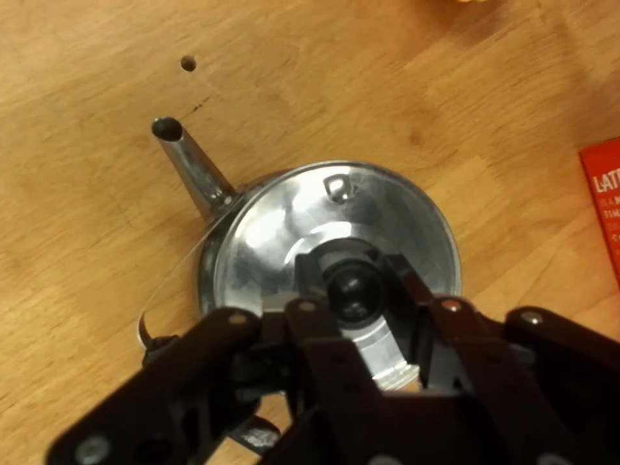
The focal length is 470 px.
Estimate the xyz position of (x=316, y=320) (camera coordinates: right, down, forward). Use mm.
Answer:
(2, 22, 121)

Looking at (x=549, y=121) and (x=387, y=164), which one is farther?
(x=549, y=121)

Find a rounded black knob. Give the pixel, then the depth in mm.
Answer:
(354,290), 173 mm

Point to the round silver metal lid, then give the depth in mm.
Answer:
(380, 213), 202 mm

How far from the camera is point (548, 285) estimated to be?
1.121ft

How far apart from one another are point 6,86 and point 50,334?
0.459ft

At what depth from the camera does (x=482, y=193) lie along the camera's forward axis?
13.07 inches

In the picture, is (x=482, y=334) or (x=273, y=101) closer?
(x=482, y=334)

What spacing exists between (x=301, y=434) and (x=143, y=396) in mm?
31

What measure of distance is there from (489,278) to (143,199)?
23.0 cm

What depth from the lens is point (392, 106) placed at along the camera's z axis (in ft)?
1.04

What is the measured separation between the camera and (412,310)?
143 millimetres

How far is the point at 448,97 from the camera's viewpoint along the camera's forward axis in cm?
33.0

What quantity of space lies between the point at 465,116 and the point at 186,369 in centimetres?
29.0

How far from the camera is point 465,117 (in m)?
0.33

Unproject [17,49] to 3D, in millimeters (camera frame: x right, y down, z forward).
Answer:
(-164, -103, 254)

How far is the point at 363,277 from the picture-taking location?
17.3 cm

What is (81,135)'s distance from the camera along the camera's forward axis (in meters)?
0.26

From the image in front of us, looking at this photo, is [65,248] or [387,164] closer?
[65,248]
